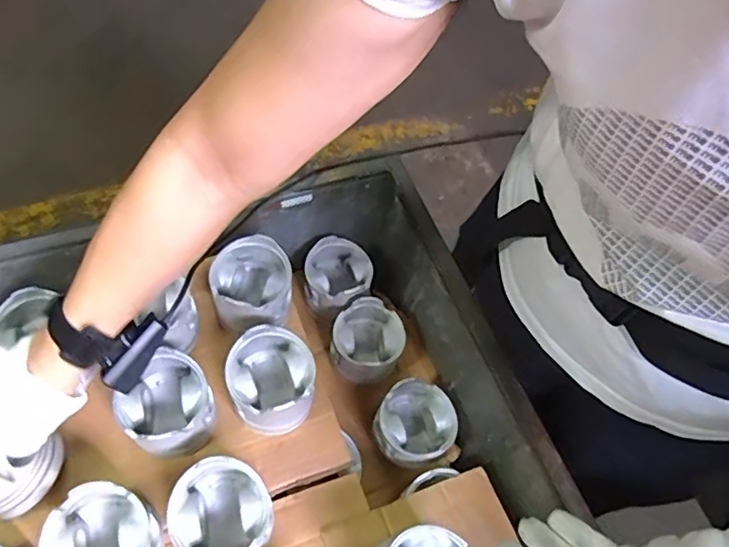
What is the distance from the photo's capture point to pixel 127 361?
1.528 feet

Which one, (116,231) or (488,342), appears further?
(488,342)

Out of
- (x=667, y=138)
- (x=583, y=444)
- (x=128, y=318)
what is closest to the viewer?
(x=667, y=138)

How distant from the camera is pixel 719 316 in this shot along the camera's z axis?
1.063 feet

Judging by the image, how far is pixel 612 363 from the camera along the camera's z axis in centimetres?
42.8

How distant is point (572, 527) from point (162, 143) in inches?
16.53

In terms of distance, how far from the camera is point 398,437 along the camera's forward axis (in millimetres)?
659

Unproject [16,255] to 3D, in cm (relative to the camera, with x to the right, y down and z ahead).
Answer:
(-38.2, -2.0, 59.0)

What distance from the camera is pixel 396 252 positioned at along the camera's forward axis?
0.78 metres

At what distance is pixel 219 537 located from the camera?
1.755 ft

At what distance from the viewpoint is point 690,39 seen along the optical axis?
19.9 centimetres

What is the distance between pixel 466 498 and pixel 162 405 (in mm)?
342

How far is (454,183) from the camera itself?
1.57 metres

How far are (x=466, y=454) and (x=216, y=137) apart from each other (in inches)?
21.04

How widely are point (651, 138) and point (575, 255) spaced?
0.17 meters

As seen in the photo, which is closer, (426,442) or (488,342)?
(488,342)

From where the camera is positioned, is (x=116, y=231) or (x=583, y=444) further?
(x=583, y=444)

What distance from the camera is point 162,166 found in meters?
0.37

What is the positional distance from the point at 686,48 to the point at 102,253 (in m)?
0.36

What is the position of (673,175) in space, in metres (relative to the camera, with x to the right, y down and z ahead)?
(0.131, -0.042, 0.244)

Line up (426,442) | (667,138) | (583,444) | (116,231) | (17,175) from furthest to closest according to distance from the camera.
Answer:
(17,175) → (426,442) → (583,444) → (116,231) → (667,138)

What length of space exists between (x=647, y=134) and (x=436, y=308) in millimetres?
460

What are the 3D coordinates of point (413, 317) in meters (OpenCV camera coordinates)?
(0.067, 0.061, 0.776)
